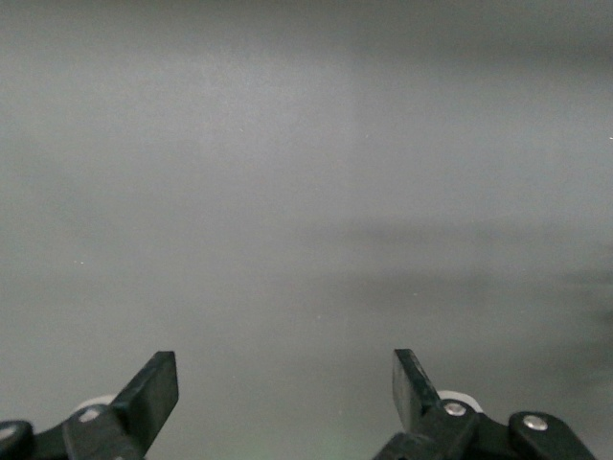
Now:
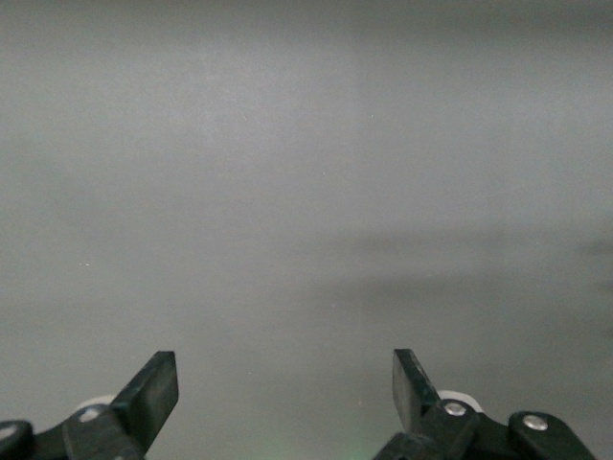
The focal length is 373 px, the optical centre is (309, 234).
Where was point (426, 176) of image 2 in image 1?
[417, 197]
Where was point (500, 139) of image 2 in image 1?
[492, 165]
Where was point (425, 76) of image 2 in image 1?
[422, 99]
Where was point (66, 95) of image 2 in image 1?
[68, 98]
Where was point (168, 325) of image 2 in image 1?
[158, 325]
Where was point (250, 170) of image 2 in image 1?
[244, 181]
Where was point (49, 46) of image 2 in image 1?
[53, 49]
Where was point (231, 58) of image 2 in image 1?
[231, 71]
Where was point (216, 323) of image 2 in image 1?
[205, 326]
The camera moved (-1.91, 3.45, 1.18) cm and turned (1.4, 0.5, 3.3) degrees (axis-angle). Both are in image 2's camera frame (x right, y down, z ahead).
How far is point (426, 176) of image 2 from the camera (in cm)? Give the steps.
Match in image 1: (417, 197)
Lens distortion: small
Without the rotation = (417, 197) rotated by (-1.4, -0.5, -3.3) degrees = (411, 200)
Shift in y = 200 - 176 = 24 px
Pixels from centre = 200 - 234 = -34 px
Depth = (focal length · move down - pixels from centre · move ahead) / shift = (373 · 3.45 - (-34) · 1.18) / 24 = (1286.85 - (-40.12)) / 24 = 1326.97 / 24 = 55.3 cm
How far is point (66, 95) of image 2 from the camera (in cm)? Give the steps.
Match in image 1: (68, 98)
Lens distortion: small
Without the rotation = (68, 98) rotated by (-1.4, -0.5, -3.3) degrees = (58, 122)
Shift in y = 122 - 95 = 27 px
Pixels from centre = 122 - 234 = -112 px
Depth = (focal length · move down - pixels from centre · move ahead) / shift = (373 · 3.45 - (-112) · 1.18) / 27 = (1286.85 - (-132.16)) / 27 = 1419.01 / 27 = 52.6 cm
